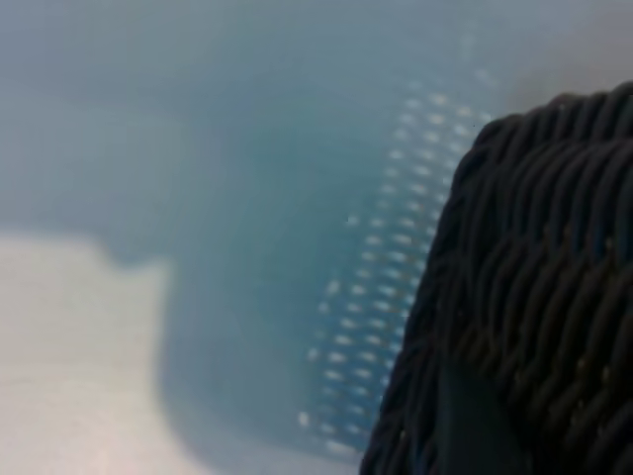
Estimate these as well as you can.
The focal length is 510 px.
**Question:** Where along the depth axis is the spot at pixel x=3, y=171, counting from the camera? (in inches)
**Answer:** 4.9

